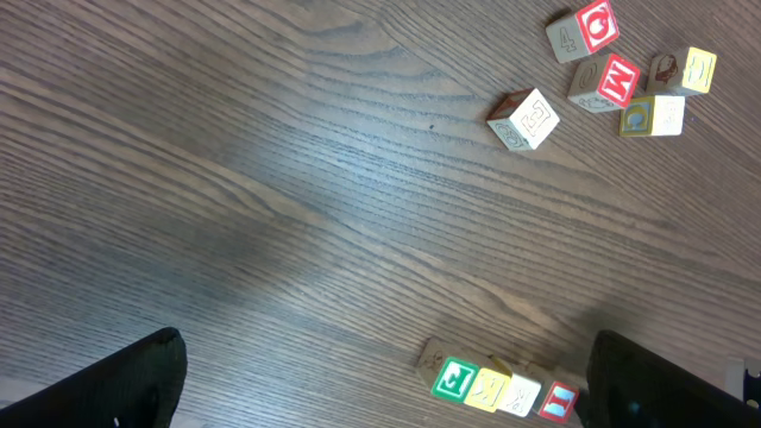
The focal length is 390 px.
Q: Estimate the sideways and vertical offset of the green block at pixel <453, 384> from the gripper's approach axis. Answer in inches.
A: To line the gripper up with the green block at pixel <453, 384> in its own frame, it should move 2.0 in to the right and 6.1 in down.
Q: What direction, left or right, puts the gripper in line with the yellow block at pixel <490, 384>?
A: That's right.
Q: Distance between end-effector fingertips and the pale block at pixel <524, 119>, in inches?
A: 8.4 in in a straight line.
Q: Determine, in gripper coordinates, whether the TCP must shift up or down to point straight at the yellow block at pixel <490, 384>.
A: To aim directly at the yellow block at pixel <490, 384>, the end effector must shift, in its own frame, down.
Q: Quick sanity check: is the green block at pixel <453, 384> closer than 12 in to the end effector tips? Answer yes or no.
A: yes
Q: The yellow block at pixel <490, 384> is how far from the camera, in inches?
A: The camera is 11.1 in from the yellow block at pixel <490, 384>.
